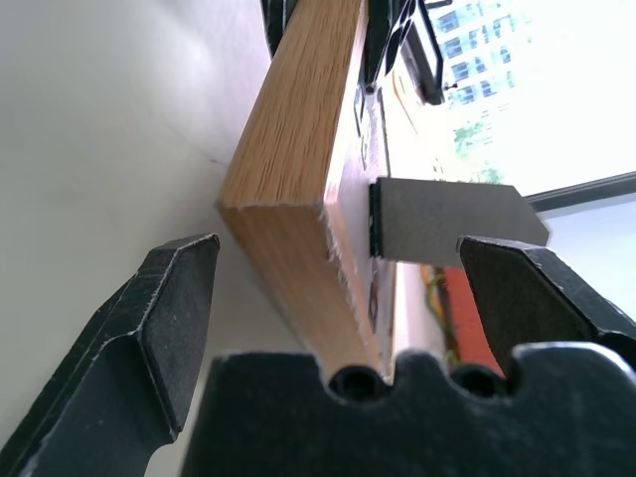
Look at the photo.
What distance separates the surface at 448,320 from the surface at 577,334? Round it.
0.36 m
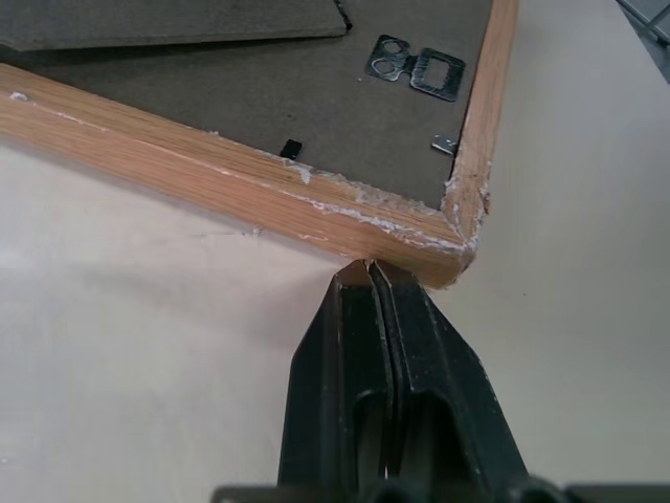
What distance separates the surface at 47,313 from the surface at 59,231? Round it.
0.02 m
